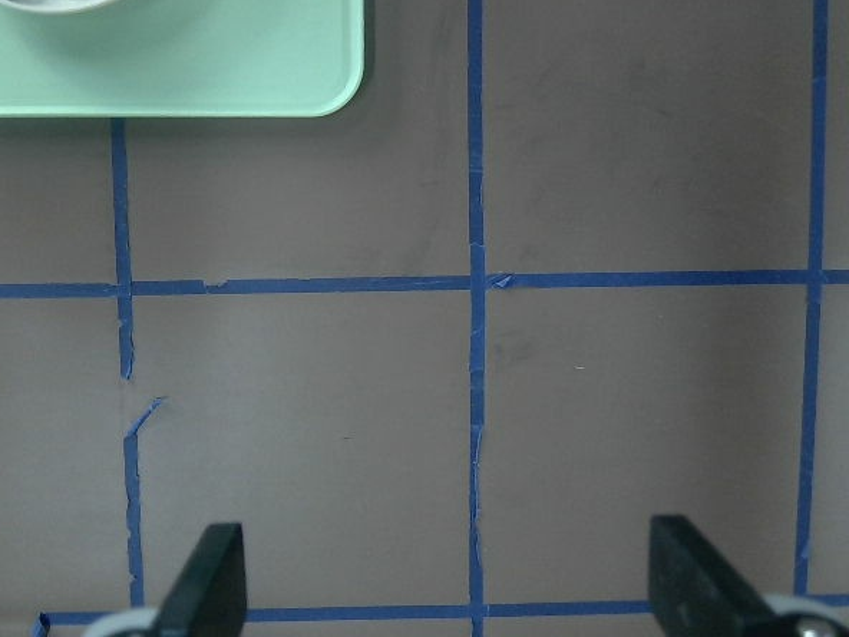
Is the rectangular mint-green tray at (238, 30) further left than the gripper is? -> Yep.
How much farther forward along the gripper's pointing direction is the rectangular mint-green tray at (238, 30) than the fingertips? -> 0.302 m.
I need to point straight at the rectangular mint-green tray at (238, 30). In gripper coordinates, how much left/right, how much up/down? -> Left: 0.117 m; up: 0.202 m.
